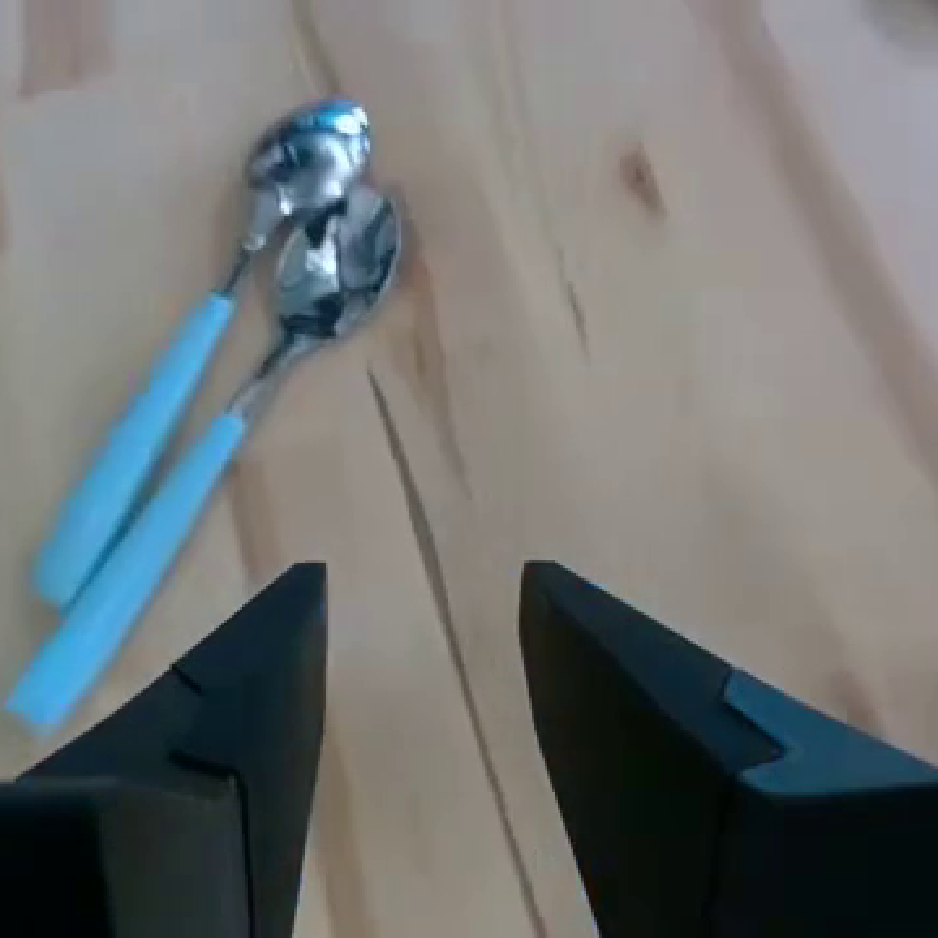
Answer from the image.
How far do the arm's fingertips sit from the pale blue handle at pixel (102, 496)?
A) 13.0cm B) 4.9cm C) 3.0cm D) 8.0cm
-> A)
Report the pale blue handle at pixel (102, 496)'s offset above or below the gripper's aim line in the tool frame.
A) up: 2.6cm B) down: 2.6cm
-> B)
